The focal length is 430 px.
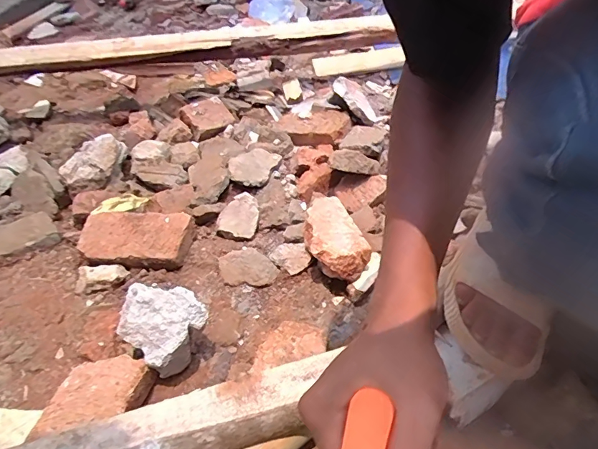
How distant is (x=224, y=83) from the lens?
1.05 m

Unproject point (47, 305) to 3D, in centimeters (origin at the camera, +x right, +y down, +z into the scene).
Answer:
(-34.7, 11.2, 59.4)

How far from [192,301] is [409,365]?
31.3cm

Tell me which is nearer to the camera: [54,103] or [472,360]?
[472,360]

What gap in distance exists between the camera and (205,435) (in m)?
0.39

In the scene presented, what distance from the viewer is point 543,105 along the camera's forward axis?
8.21 inches

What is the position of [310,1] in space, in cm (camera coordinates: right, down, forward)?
(3.4, -68.3, 132.1)

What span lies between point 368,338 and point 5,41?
1.38 m

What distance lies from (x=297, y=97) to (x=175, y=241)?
47.7cm

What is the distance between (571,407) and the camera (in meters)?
0.42

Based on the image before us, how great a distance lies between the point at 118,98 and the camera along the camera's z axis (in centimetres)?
102.6

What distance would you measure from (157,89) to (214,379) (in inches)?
31.23

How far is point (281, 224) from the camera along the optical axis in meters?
0.69

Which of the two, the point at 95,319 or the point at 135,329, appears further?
the point at 95,319

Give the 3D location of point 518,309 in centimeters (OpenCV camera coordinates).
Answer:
(23.3, 9.0, 45.7)

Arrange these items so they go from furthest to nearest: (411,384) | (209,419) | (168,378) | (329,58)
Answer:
(329,58), (168,378), (209,419), (411,384)

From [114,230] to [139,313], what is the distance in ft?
0.65

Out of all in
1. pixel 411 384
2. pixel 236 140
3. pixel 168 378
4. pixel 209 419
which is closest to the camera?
pixel 411 384

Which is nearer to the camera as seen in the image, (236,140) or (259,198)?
(259,198)

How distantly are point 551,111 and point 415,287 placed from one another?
0.438 ft

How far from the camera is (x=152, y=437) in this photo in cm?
38.9

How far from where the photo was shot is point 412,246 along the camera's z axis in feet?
0.98

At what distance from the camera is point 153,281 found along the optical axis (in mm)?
624
